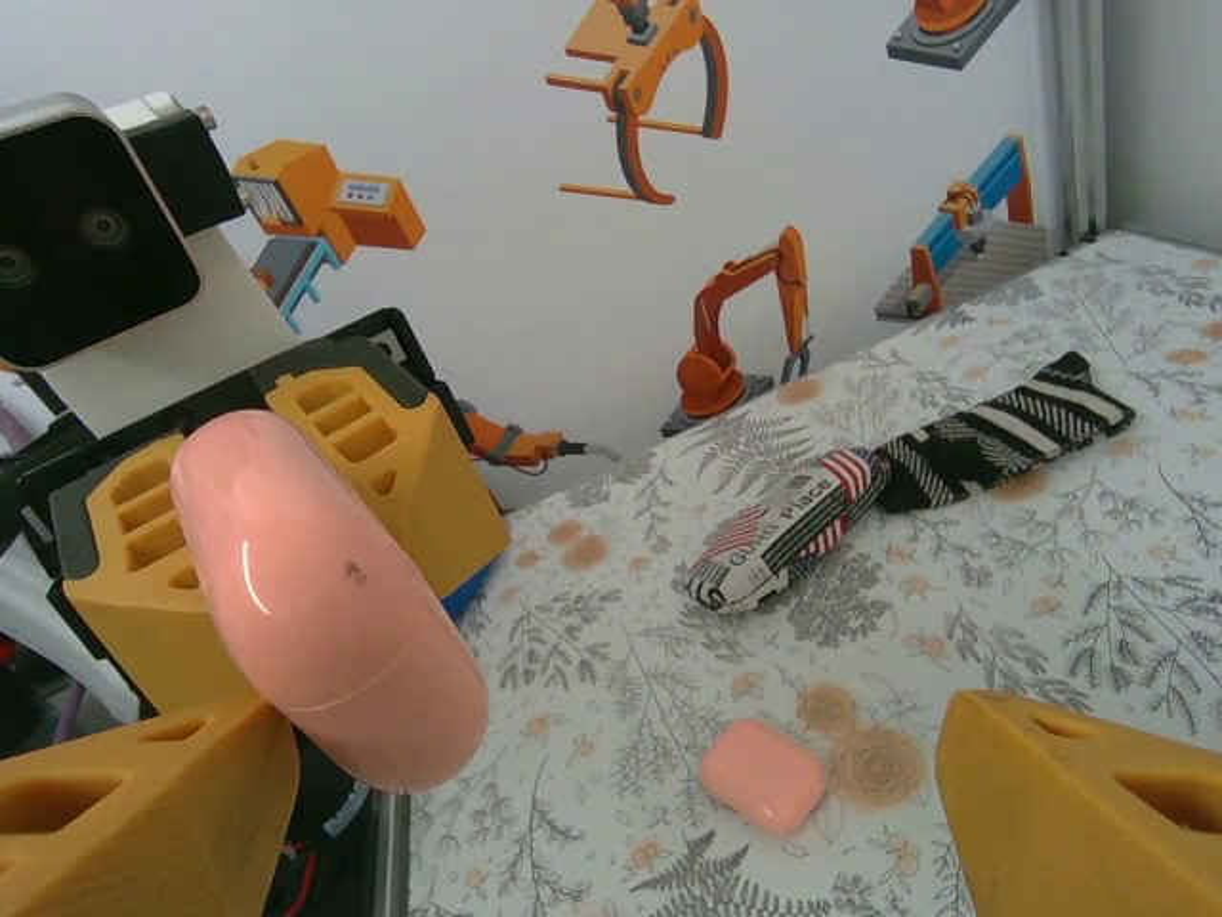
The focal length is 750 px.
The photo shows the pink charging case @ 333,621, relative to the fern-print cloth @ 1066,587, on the left.
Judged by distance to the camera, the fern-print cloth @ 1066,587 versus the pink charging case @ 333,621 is farther.
